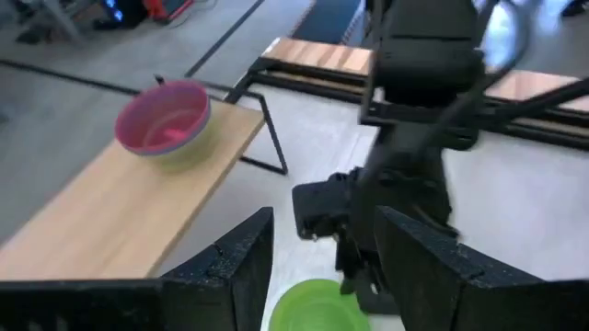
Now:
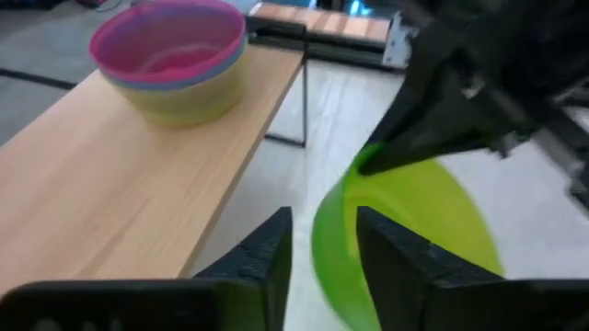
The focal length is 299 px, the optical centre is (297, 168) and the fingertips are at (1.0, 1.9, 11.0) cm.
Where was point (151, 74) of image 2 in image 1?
[149, 146]
